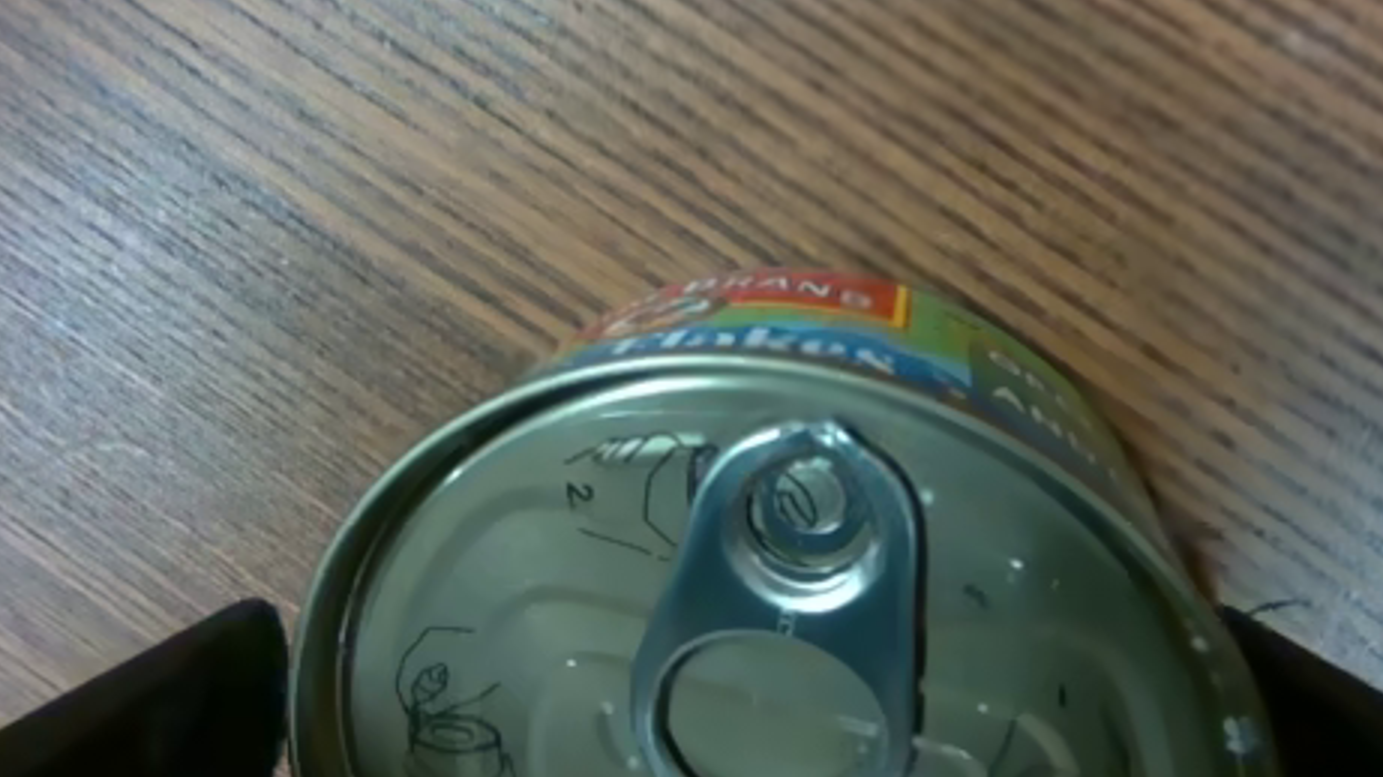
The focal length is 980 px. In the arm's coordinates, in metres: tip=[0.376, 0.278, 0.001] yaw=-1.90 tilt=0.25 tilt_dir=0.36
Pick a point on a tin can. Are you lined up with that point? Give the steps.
Tin can: pixel (775, 613)
Where the gripper would land: (732, 651)
Offset right in the picture ≈ 0.006 m
Offset up in the picture ≈ 0.017 m
Picture right, in the arm's axes = (cos(yaw), sin(yaw)) = (cos(-1.90), sin(-1.90)) = (-0.323, -0.946)
Picture up, in the arm's axes = (-sin(yaw), cos(yaw)) = (0.946, -0.323)
Move = offset right × picture right + offset up × picture up = 0.006 × (-0.323, -0.946) + 0.017 × (0.946, -0.323) = (0.014, -0.011) m
New position = tip + move = (0.376, 0.278) + (0.014, -0.011) = (0.390, 0.267) m
Distance to move = √(0.014² + (-0.011)²) = 0.018 m
Lined up (within 0.02 m)? 0.018 < 0.02, so yes
